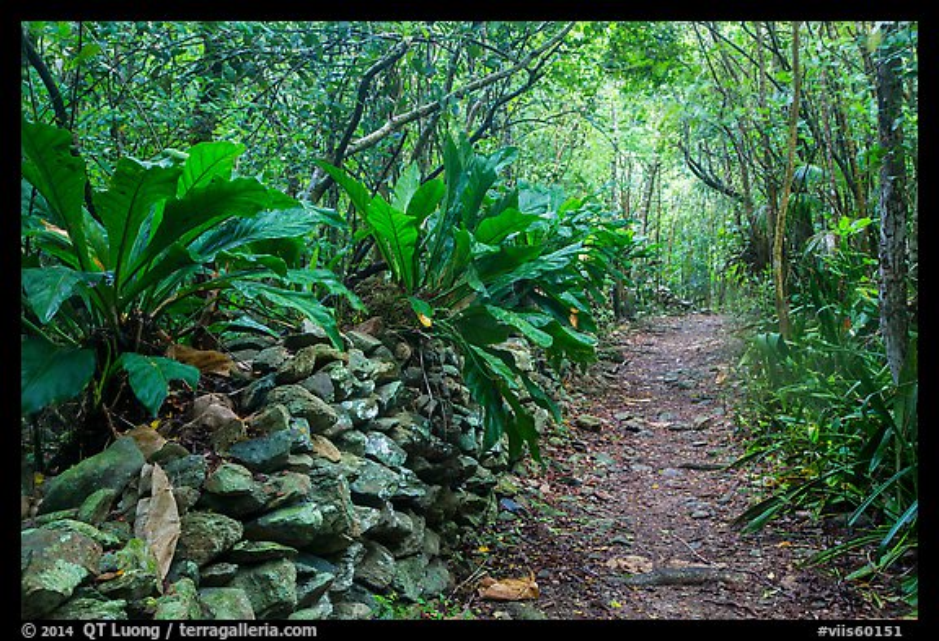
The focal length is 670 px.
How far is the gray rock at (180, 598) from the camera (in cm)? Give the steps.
Opposite edges: (154, 612), (202, 612)
Physical size ≈ 9.8 cm
Size in pixels = 202 − 154 = 48 px
Depth = focal length × physical size / size in pixels = 670 × 9.8 / 48 = 136.8 cm
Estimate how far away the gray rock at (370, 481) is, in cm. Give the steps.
Opposite edges: (348, 480), (399, 479)
Physical size ≈ 17.0 cm
Size in pixels = √((399 − 348)² + (480 − 479)²) = 51 px
Depth = focal length × physical size / size in pixels = 670 × 17.0 / 51 = 223.3 cm
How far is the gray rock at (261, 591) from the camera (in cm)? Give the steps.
Opposite edges: (231, 584), (297, 584)
Physical size ≈ 15.9 cm
Size in pixels = 297 − 231 = 66 px
Depth = focal length × physical size / size in pixels = 670 × 15.9 / 66 = 161.4 cm
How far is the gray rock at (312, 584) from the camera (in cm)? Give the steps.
Opposite edges: (305, 554), (305, 608)
Physical size ≈ 14.3 cm
Size in pixels = 608 − 554 = 54 px
Depth = focal length × physical size / size in pixels = 670 × 14.3 / 54 = 177.4 cm
